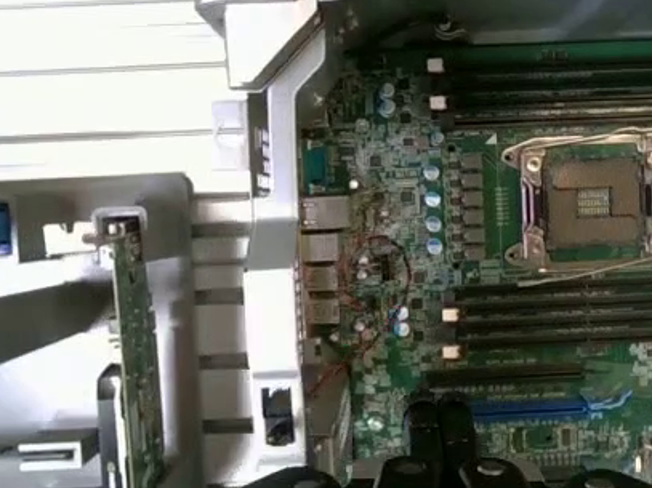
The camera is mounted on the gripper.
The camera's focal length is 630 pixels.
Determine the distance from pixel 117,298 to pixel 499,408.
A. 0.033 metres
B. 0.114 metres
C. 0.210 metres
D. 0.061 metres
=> C
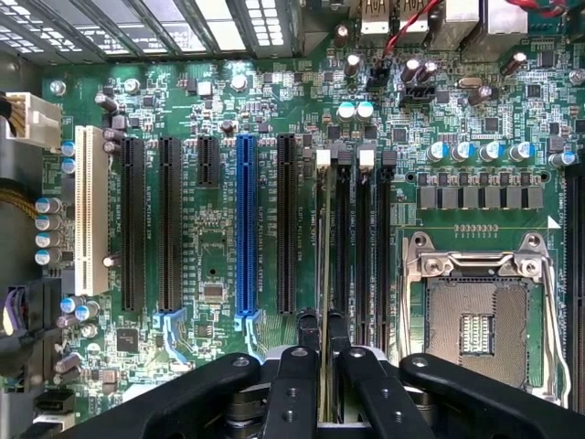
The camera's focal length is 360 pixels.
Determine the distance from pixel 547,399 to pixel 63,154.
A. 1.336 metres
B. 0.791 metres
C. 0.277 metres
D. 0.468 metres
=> C
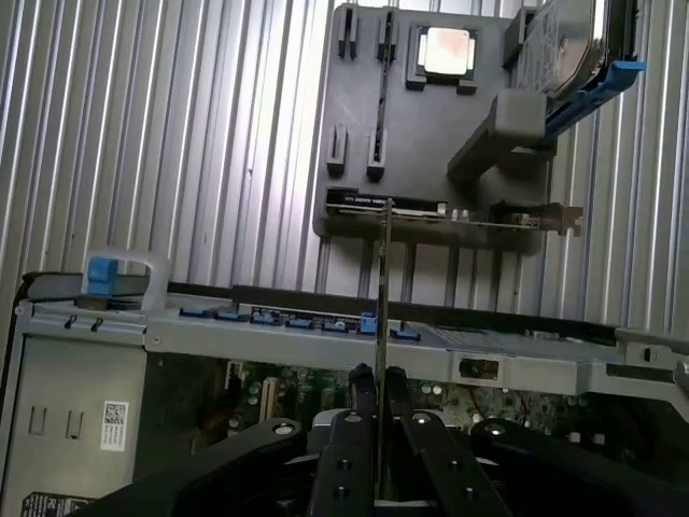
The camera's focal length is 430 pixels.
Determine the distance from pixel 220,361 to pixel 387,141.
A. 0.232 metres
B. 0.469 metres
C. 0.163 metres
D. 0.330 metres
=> A
